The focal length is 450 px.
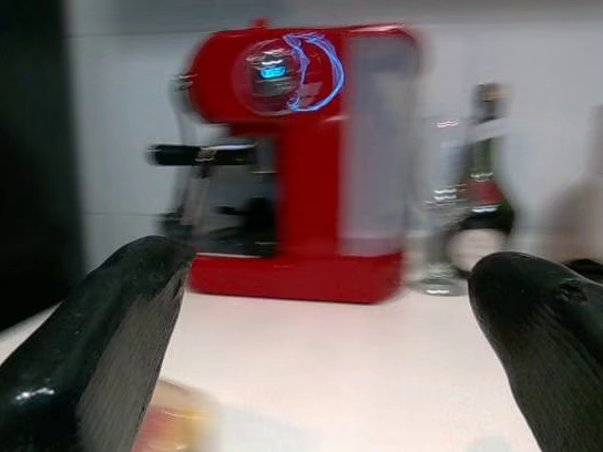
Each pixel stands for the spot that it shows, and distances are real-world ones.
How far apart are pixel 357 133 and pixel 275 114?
0.09m

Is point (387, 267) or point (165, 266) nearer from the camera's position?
point (165, 266)

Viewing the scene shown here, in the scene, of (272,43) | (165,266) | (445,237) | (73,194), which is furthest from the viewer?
(73,194)

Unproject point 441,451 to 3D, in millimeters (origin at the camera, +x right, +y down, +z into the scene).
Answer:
(79, 127, 254)

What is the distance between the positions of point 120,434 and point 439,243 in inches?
20.54

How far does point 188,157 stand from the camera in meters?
0.58

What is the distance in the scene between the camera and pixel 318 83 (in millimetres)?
442

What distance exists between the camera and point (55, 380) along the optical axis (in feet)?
0.18

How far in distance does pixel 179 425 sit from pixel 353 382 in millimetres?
155

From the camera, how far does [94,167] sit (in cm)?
79.0

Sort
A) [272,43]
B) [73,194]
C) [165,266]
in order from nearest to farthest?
[165,266] < [272,43] < [73,194]

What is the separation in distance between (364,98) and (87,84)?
0.56 metres

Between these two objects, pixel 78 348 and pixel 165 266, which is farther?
pixel 165 266

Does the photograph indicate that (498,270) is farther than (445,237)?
No

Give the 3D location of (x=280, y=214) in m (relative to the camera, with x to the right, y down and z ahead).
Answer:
(-0.022, -0.013, 0.478)

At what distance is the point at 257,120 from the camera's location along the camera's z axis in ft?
1.51

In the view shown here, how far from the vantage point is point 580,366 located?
6.7 centimetres

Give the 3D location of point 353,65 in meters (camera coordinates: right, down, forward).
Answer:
(0.050, -0.158, 0.439)

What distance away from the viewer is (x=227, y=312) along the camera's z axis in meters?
0.45

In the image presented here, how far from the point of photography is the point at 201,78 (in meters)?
0.46

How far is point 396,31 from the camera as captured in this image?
43.7 cm

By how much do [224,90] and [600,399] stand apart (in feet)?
1.45
